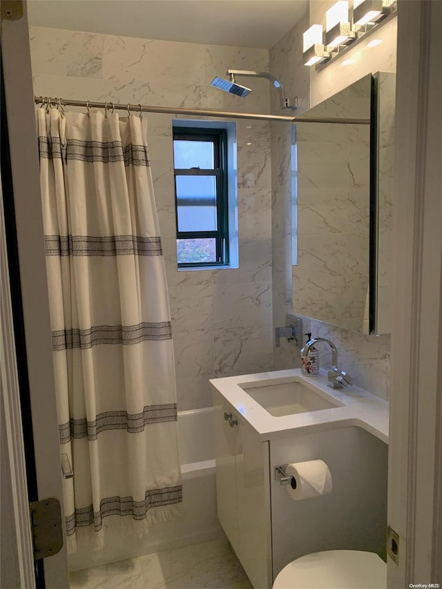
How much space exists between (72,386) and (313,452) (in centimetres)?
104

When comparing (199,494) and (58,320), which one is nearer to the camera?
(58,320)

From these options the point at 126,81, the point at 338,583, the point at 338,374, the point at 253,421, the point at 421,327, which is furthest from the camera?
the point at 126,81

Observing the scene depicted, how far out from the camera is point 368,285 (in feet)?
5.94

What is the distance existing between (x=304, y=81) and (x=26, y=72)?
2.01 meters

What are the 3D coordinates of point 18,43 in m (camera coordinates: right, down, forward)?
(-0.30, -0.37, 0.66)

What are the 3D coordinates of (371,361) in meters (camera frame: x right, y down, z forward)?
(0.66, 0.29, 1.96)

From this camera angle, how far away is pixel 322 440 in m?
1.69

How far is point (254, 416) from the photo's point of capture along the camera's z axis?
5.69 feet

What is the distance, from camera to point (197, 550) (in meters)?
2.21

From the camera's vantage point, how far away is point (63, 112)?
1.91 m

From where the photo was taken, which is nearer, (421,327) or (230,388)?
(421,327)

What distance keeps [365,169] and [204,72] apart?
1.39 meters

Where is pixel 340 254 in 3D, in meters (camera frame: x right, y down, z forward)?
(0.53, -0.18, 1.99)

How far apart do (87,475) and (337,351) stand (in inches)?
50.9

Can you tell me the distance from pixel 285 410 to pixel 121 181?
128 cm

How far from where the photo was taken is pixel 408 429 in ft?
2.42

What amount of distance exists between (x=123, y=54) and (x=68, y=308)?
5.07ft

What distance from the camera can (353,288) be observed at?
1901mm

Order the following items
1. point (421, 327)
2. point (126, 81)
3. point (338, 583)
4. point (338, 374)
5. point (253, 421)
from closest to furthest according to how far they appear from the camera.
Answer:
point (421, 327) → point (338, 583) → point (253, 421) → point (338, 374) → point (126, 81)

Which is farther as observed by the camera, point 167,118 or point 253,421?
point 167,118

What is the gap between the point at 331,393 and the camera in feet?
6.41

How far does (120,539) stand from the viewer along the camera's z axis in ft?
6.99
